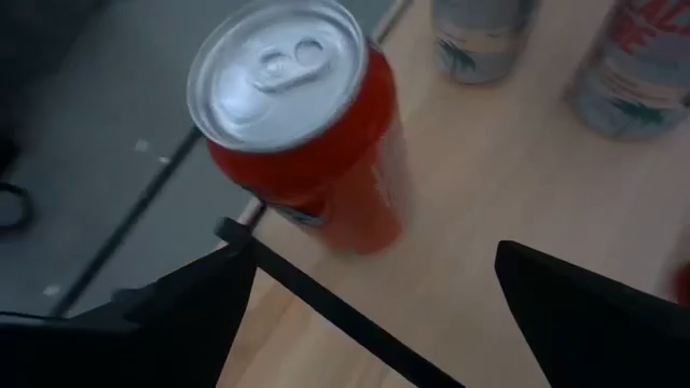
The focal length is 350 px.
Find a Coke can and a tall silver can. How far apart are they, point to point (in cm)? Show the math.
Coke can: pixel (293, 102), depth ~ 9.4 cm
Tall silver can: pixel (480, 26), depth ~ 16.9 cm
Gap in the image plane ~ 9.8 cm
Depth gap = 16.9 - 9.4 = 7.5 cm
Total distance = sqrt(gap in the image plane**2 + depth gap**2) = sqrt(9.8**2 + 7.5**2) = 12.3 cm
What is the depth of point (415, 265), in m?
0.193
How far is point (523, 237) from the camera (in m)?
0.184
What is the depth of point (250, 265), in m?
0.102
